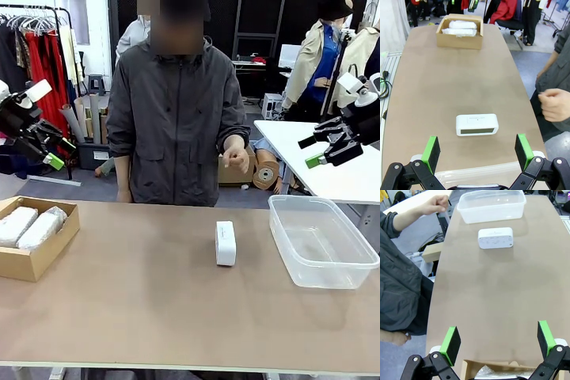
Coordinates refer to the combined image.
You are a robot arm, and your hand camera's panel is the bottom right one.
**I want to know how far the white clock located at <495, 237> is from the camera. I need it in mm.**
520 mm.

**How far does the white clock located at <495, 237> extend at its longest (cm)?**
13.3 cm.

